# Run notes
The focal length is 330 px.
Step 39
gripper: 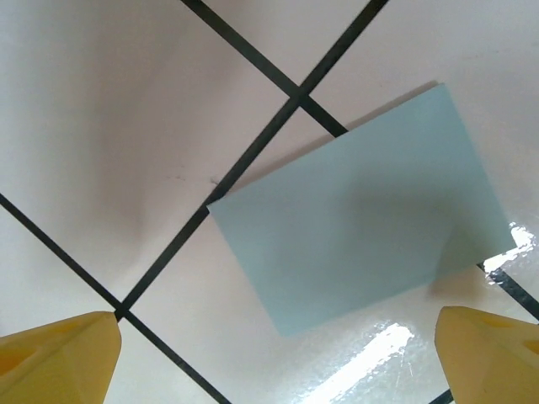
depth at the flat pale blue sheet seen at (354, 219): 10 centimetres.
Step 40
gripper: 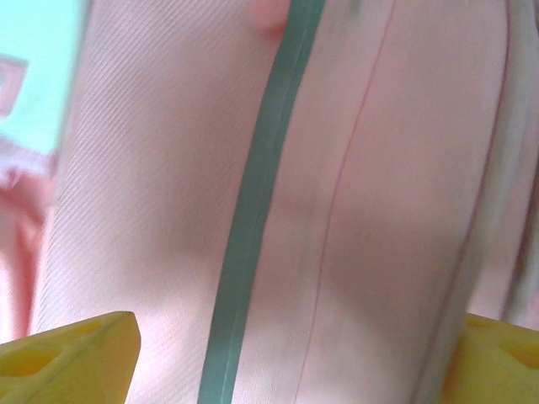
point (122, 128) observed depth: 12 centimetres.
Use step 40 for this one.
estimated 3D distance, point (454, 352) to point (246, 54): 11 centimetres.
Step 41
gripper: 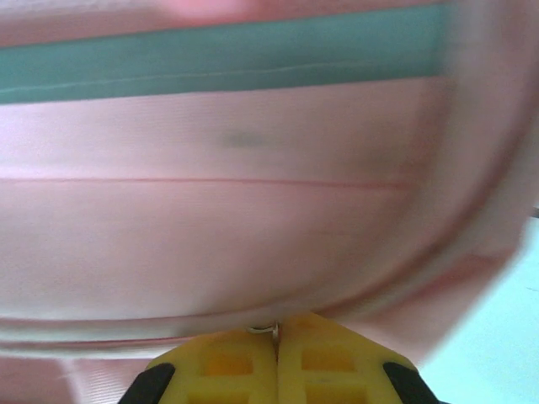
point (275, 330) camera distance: 8 centimetres.
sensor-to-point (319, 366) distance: 7 centimetres.
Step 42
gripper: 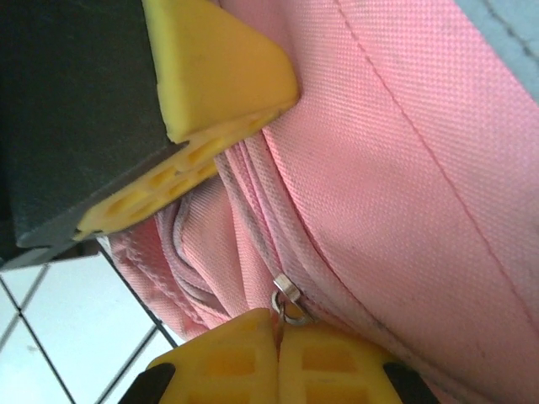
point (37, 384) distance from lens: 25 centimetres.
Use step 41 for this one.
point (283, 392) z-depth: 6 centimetres.
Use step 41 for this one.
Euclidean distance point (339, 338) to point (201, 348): 3 centimetres.
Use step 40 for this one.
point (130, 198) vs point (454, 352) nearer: Point (454, 352).
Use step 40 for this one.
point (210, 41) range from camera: 12 centimetres.
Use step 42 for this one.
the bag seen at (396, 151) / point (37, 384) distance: 31 centimetres.
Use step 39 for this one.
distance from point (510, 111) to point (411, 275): 5 centimetres.
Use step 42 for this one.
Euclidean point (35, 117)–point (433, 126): 7 centimetres.
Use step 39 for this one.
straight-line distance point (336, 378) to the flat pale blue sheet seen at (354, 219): 6 centimetres.
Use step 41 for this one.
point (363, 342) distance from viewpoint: 7 centimetres.
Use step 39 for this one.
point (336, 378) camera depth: 11 centimetres.
